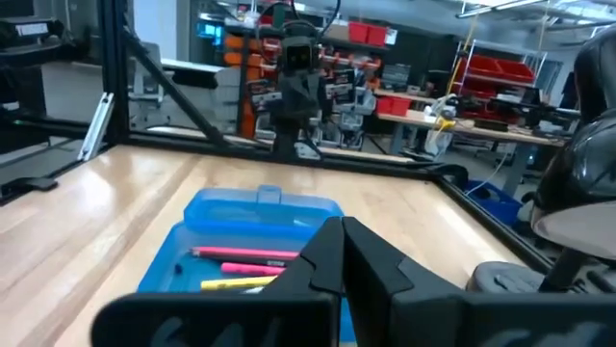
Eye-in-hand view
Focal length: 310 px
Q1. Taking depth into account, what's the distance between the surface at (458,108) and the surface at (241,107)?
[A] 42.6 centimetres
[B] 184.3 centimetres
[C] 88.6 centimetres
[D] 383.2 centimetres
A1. B

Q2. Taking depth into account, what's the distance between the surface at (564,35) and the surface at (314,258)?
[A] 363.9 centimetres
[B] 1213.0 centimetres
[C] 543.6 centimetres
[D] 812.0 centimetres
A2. C

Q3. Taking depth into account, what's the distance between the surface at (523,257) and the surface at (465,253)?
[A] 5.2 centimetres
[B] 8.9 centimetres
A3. B

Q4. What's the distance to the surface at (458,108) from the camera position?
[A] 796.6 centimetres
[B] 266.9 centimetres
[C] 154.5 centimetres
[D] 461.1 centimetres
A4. B

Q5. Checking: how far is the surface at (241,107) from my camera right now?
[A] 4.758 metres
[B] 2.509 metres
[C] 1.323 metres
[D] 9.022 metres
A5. B

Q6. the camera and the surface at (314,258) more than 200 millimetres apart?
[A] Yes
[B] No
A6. B

